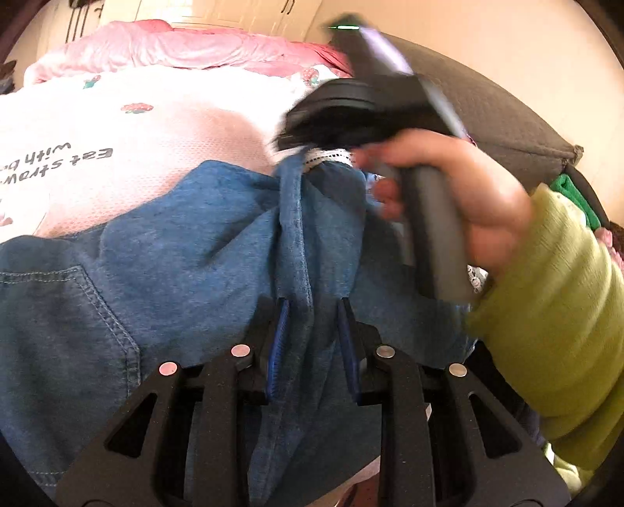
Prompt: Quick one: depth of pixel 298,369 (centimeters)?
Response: 10.7

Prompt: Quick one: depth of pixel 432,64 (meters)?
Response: 1.157

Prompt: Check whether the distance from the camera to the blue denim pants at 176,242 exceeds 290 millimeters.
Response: no

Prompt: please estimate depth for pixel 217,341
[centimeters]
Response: 10.0

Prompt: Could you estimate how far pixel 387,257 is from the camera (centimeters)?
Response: 16.7

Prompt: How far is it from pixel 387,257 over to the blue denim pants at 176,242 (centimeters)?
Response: 13.9

